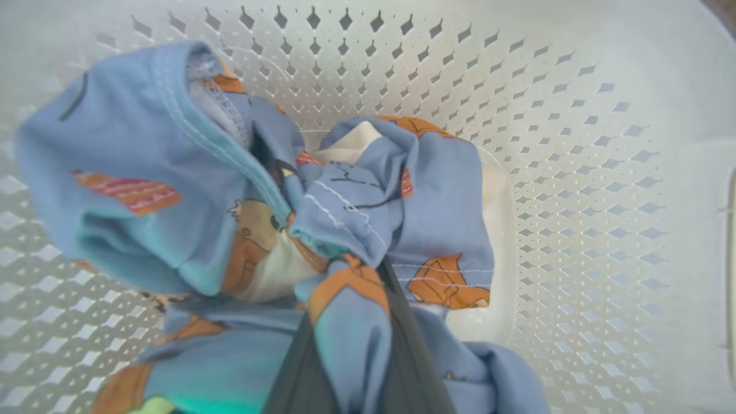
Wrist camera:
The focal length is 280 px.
### Which is closest to the camera between the spot at pixel (495, 217) and the spot at pixel (381, 61)?
Looking at the spot at pixel (495, 217) and the spot at pixel (381, 61), what sits nearer the lens is the spot at pixel (381, 61).

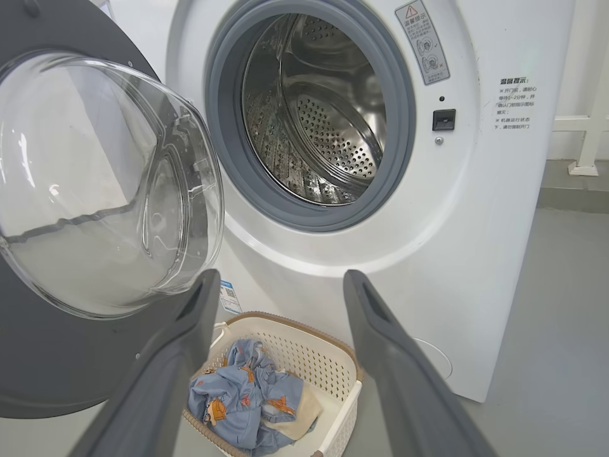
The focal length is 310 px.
### Which is closest to the camera between the spot at pixel (418, 34) and the spot at pixel (439, 354)?
Looking at the spot at pixel (418, 34) and the spot at pixel (439, 354), what sits nearer the lens is the spot at pixel (418, 34).

